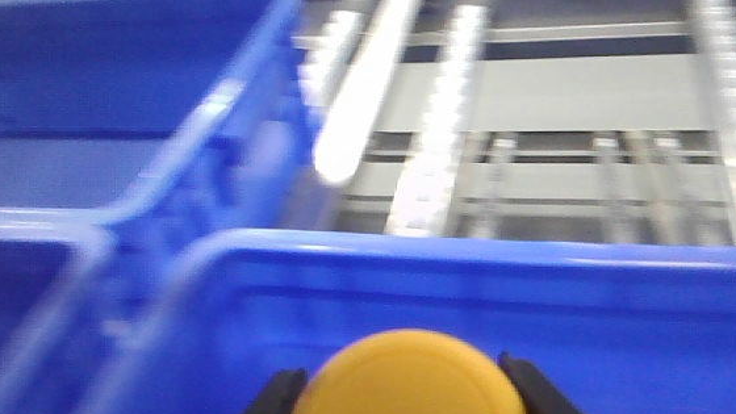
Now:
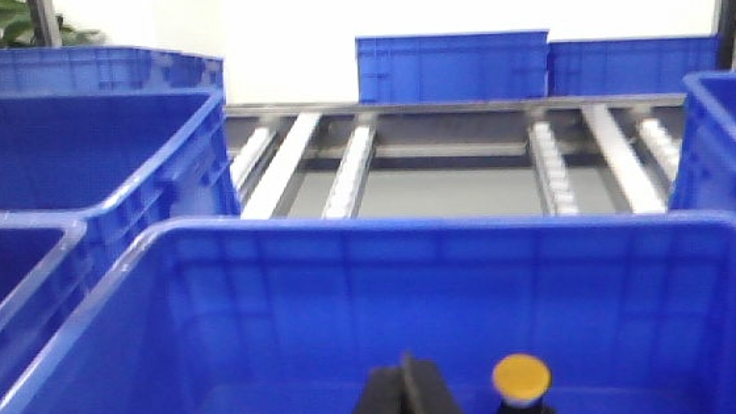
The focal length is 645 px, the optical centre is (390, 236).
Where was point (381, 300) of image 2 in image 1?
[521, 348]
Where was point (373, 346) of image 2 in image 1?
hidden
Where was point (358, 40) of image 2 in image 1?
out of view
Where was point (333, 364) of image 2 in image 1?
hidden
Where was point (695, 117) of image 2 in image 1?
out of view
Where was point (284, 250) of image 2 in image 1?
[381, 282]
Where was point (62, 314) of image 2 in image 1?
[85, 375]
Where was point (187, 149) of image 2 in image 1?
[249, 84]
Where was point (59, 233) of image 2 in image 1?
[77, 248]
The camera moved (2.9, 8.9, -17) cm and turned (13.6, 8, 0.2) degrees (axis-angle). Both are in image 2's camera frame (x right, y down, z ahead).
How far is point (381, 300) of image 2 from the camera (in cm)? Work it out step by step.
Same point in image 1: (521, 348)
Lens distortion: small
Corrected for the turn = (521, 348) rotated by (-13.6, -8, -0.2) degrees = (436, 512)
Shift in y = 512 − 300 = 212 px
Pixels from centre = 512 − 236 = 276 px
Depth = (focal length × move down − pixels from centre × move ahead) ÷ shift = (645 × 8.9 − 276 × (-17)) ÷ 212 = (5740.5 − (-4692)) ÷ 212 = 10432.5 ÷ 212 = 49.2 cm
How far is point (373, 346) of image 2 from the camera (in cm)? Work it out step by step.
Same point in image 1: hidden, so can't triangulate
Estimated depth ≈ 51.9 cm
